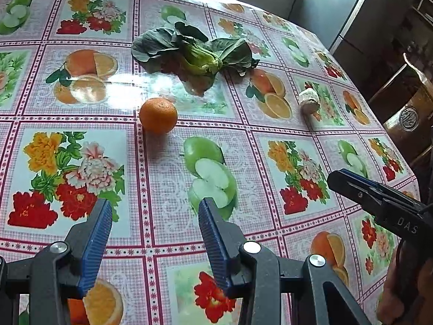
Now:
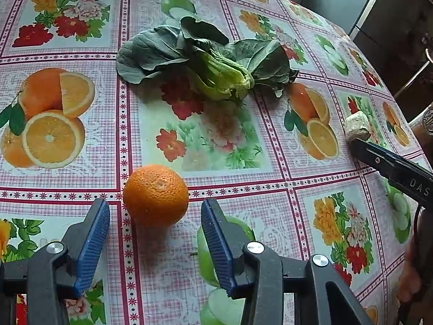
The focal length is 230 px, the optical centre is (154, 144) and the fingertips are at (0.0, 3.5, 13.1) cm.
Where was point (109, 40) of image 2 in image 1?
[126, 35]
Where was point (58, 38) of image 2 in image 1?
[90, 31]
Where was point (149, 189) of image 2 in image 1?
[155, 106]
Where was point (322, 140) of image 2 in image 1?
[277, 107]
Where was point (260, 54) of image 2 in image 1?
[230, 48]
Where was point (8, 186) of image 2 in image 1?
[60, 114]
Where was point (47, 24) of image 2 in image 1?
[81, 20]
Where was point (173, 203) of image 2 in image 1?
[168, 115]
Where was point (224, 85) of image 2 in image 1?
[201, 63]
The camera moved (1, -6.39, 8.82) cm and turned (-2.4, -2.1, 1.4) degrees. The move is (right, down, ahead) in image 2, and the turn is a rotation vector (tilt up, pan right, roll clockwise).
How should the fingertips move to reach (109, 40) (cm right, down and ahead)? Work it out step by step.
Same point in image 1: (126, 35)
Lens distortion: significant, but it mostly cancels in the depth
Corrected for the turn = (126, 35) rotated by (2.4, 2.1, -1.4) degrees = (131, 24)
Shift in x = 131 - 109 = 22 px
Pixels from centre = 131 - 154 = -23 px
Depth = (focal length * move right - pixels from centre * move ahead) / shift = (230 * 1 - (-23) * 8.82) / 22 = (230 - (-202.86)) / 22 = 432.86 / 22 = 19.7 cm
Right of the camera ≈ -4.2 cm
Down from the camera ≈ -9.7 cm
Offset = (right, down, depth) - fingertips = (-4.2, -9.7, 19.7) - (0.0, 3.5, 13.1) = (-4.2, -13.2, 6.6) cm
Would closing now pinch that exact spot? no
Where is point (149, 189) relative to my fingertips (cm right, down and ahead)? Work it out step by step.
Same point in image 1: (155, 106)
Lens distortion: small
Corrected for the turn = (155, 106) rotated by (2.4, 2.1, -1.4) degrees = (162, 96)
Shift in y = 96 - 189 = -93 px
Pixels from centre = 96 - 144 = -48 px
Depth = (focal length * move down - pixels from centre * move ahead) / shift = (230 * (-6.39) - (-48) * 8.82) / (-93) = (-1469.7 - (-423.36)) / (-93) = -1046.34 / (-93) = 11.3 cm
Right of the camera = (x - centre x) * depth / focal length = (149 - 154) * 11.3 / 230 = -0.2 cm
Down from the camera = (y - centre y) * depth / focal length = (189 - 144) * 11.3 / 230 = 2.2 cm
Offset = (right, down, depth) - fingertips = (-0.2, 2.2, 11.3) - (0.0, 3.5, 13.1) = (-0.2, -1.3, -1.8) cm
Would closing now pinch that exact spot? maybe
